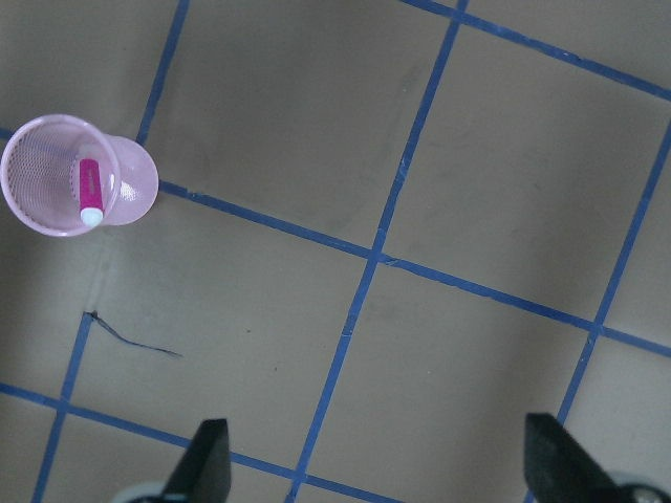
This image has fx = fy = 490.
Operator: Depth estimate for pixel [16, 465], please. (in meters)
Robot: The camera is 0.490 meters from pixel [16, 465].
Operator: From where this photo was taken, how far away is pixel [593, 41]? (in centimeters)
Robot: The depth is 46.3 centimeters.
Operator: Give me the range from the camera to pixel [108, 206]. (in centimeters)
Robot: Its depth is about 37.4 centimeters.
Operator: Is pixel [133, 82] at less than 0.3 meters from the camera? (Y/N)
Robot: N
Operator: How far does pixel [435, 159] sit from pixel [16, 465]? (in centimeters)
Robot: Around 52.0 centimeters, point to point.
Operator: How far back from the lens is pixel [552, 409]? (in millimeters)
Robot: About 500 millimeters from the camera.
